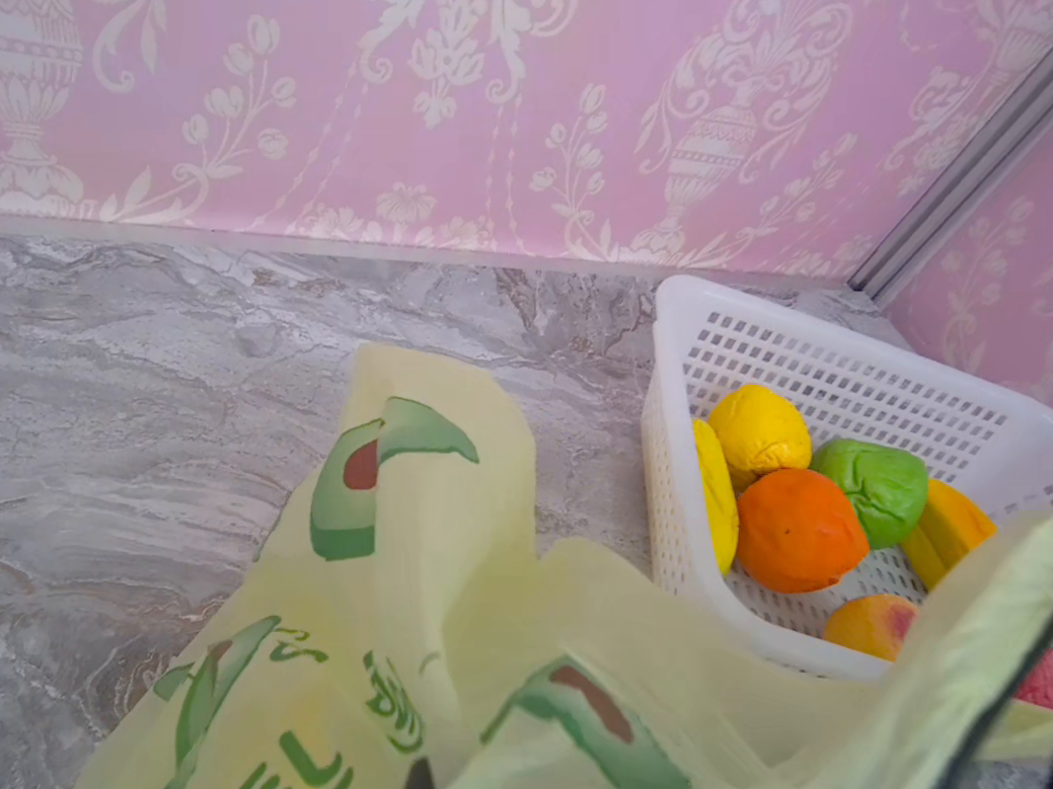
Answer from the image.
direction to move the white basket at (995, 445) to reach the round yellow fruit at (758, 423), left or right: left
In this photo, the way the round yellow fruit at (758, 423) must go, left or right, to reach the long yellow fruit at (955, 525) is right.
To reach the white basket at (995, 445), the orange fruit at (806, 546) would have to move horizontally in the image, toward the right.
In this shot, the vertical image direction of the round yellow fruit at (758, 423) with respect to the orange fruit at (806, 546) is up.
